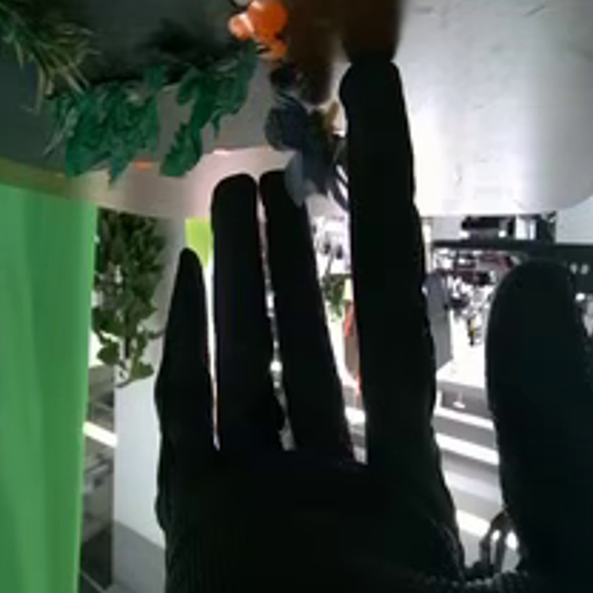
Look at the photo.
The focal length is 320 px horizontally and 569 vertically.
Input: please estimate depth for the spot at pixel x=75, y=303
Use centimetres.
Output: approx. 113.8 cm
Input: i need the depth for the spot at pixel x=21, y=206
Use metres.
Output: approx. 1.003 m
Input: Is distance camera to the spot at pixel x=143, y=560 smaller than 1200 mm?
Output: nope
